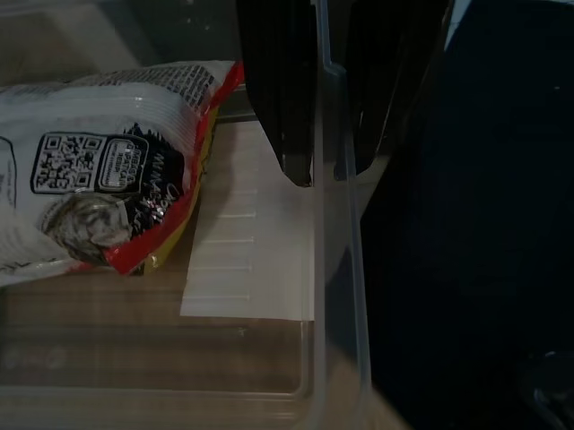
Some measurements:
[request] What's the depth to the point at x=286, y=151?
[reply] 0.098 meters
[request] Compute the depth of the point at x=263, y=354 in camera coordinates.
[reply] 0.150 meters
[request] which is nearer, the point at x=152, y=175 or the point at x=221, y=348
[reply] the point at x=152, y=175
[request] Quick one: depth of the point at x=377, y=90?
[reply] 0.077 meters
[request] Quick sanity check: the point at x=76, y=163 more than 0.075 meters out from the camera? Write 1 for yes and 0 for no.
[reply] 1
